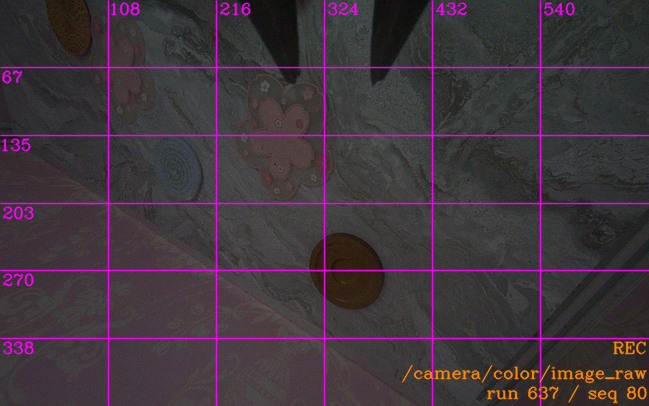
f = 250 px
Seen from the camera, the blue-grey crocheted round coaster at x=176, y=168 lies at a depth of 44.5cm.
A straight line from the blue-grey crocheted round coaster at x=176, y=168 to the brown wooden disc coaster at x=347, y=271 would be 33.2cm long.
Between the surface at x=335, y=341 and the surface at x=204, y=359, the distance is 20.1cm.
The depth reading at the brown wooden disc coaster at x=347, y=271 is 35.9cm.
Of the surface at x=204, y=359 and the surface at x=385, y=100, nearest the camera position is the surface at x=385, y=100.
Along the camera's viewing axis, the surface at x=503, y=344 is 29.8cm out.
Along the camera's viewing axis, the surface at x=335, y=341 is 42.0cm out.
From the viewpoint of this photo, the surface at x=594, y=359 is 27.3cm away.
